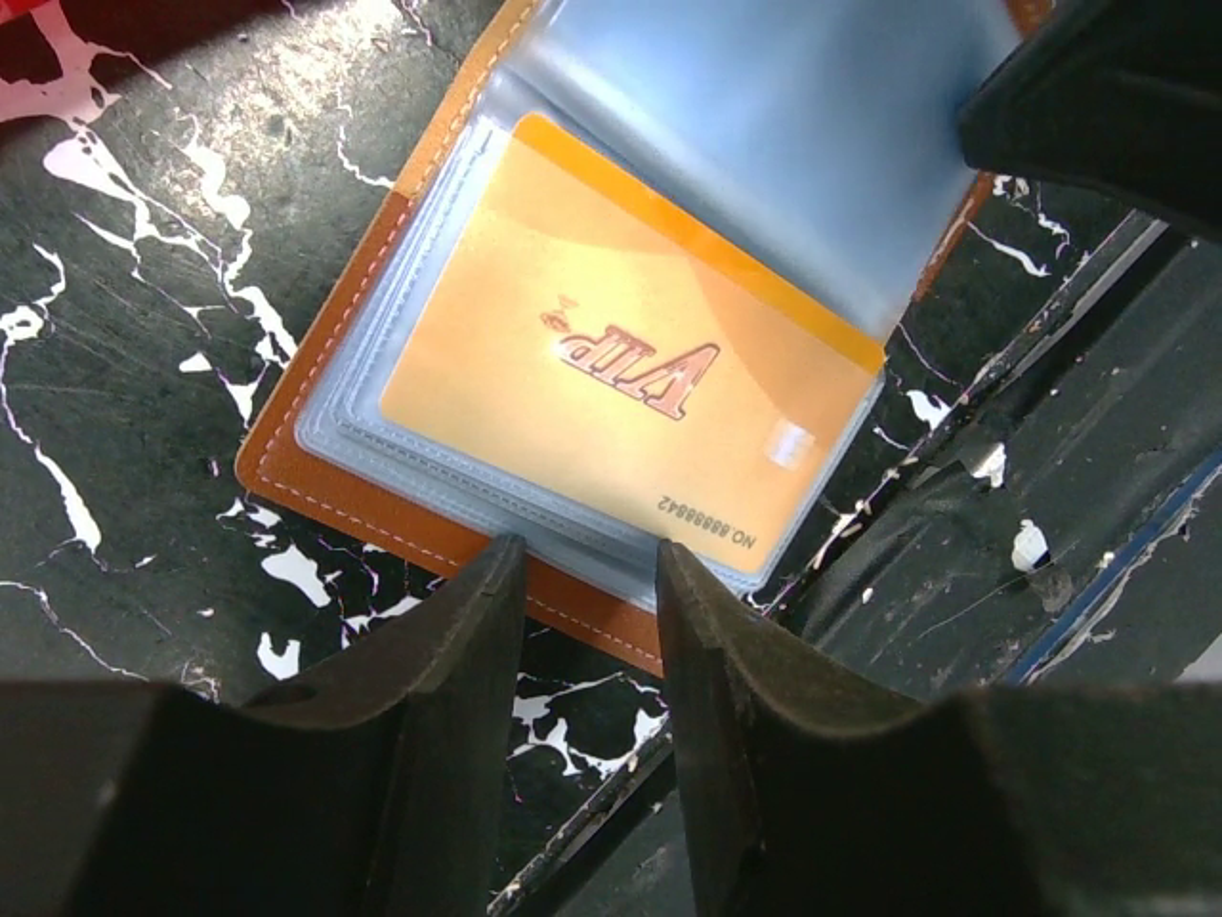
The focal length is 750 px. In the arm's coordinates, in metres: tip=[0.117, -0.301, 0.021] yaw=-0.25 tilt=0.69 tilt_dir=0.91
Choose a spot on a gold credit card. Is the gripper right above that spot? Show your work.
Gold credit card: pixel (604, 352)
Where the gripper would land: (587, 556)
Offset right in the image ≈ 0.000 m
Offset up in the image ≈ 0.041 m
Image right, in the arm's axes = (cos(yaw), sin(yaw)) = (cos(-0.25), sin(-0.25)) = (0.969, -0.247)
Image up, in the arm's axes = (-sin(yaw), cos(yaw)) = (0.247, 0.969)
Move = offset right × image right + offset up × image up = 0.000 × (0.969, -0.247) + 0.041 × (0.247, 0.969) = (0.010, 0.040) m
Goal = tip + move = (0.117, -0.301) + (0.010, 0.040) = (0.127, -0.261) m
Length of the move = √(0.010² + 0.040²) = 0.041 m
Lined up (within 0.02 m)? 0.041 ≥ 0.02, so no
